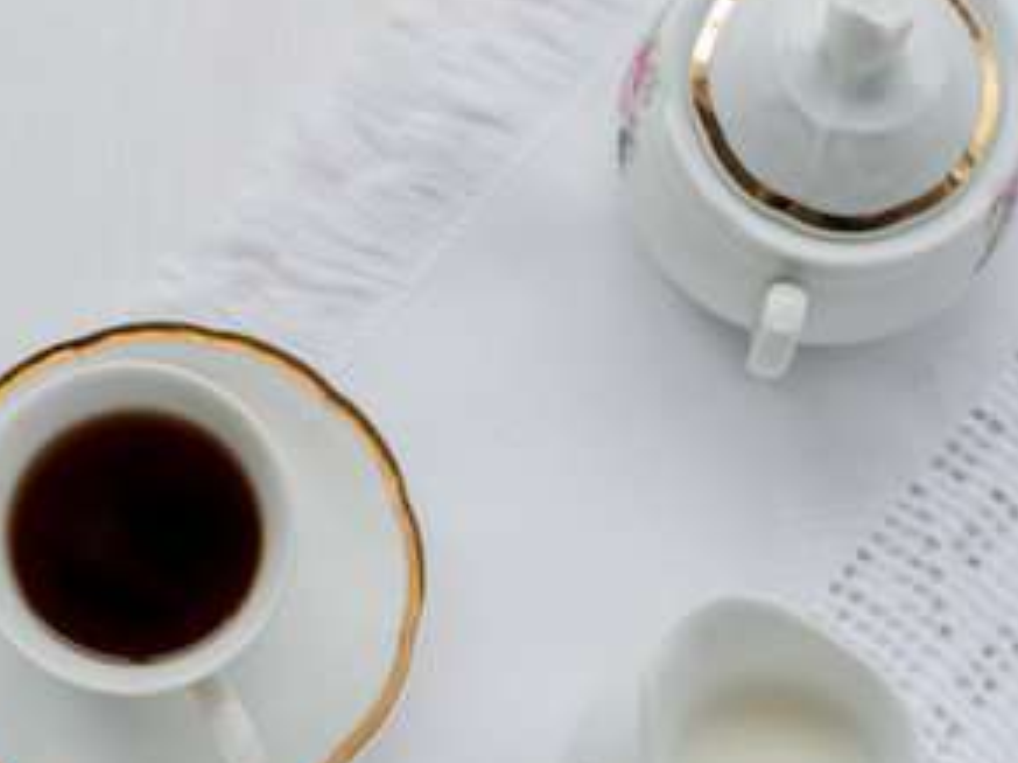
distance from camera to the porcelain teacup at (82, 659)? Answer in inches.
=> 24.7 inches
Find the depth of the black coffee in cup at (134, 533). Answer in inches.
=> 25.9 inches
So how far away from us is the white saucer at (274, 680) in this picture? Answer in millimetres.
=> 673 millimetres
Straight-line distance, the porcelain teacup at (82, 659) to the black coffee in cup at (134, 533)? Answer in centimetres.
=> 4.5 centimetres
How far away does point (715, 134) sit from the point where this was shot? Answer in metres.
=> 0.630 metres
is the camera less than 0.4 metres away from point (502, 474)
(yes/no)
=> no
